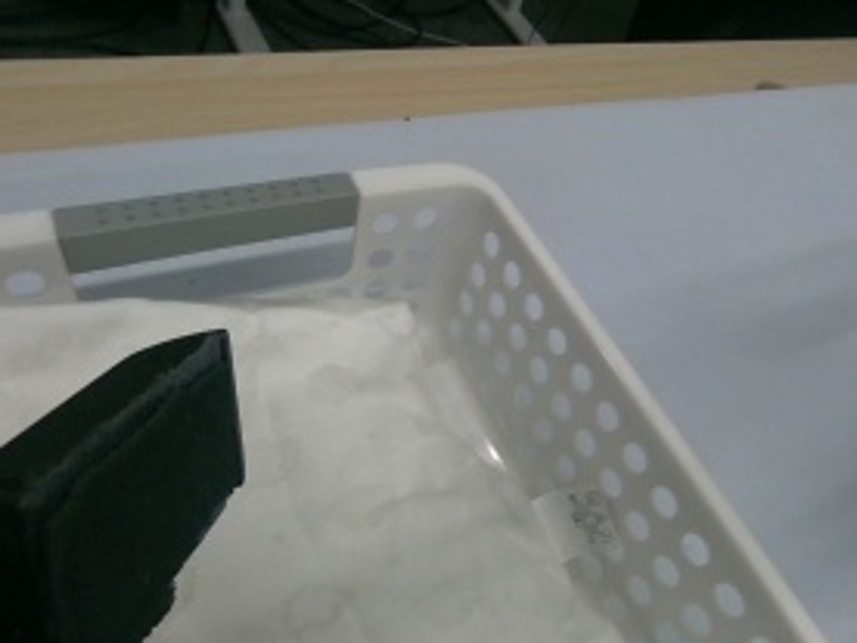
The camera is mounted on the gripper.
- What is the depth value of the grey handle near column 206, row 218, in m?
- about 0.185 m
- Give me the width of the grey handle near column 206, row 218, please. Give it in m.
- about 0.017 m
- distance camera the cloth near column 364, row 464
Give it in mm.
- about 209 mm
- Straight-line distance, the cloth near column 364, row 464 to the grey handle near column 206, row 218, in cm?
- about 8.6 cm
